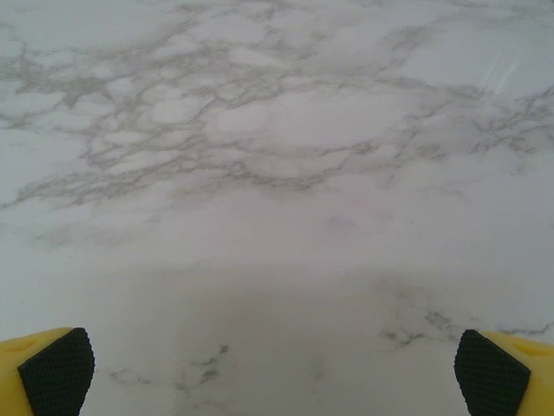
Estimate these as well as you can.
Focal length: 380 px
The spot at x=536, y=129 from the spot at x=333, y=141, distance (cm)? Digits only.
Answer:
12.6
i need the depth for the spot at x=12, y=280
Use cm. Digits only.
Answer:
17.0
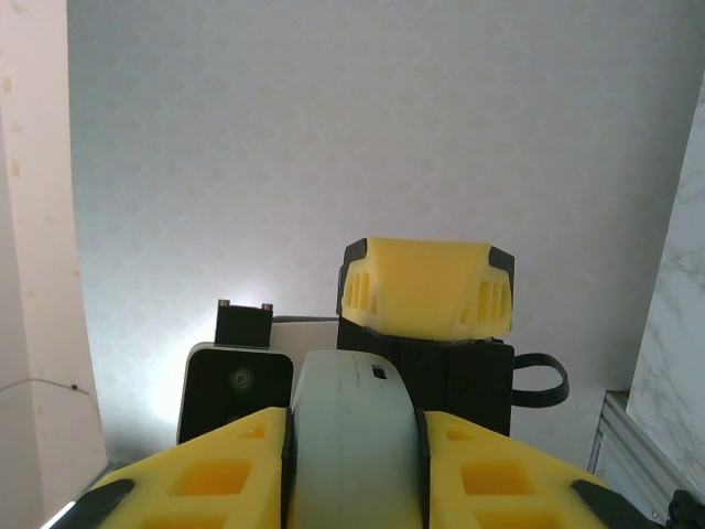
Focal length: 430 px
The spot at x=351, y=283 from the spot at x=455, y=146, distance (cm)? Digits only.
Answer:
57.4
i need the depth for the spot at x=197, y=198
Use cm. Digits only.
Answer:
71.4
